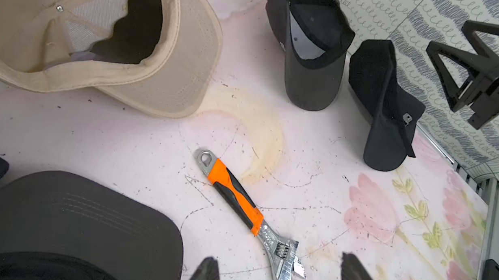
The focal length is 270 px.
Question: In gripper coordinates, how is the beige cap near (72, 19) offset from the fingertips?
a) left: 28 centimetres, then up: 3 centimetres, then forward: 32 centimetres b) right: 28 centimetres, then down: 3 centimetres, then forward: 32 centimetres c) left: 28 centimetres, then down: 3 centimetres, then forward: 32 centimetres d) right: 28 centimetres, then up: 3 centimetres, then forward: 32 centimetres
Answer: a)

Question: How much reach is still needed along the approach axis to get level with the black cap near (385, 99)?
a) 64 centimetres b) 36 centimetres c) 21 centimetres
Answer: b)

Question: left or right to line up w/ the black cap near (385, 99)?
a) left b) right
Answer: b)

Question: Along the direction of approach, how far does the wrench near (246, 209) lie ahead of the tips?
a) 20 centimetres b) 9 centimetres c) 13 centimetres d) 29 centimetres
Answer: a)

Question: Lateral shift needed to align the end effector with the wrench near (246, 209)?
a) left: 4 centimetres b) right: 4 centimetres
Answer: a)

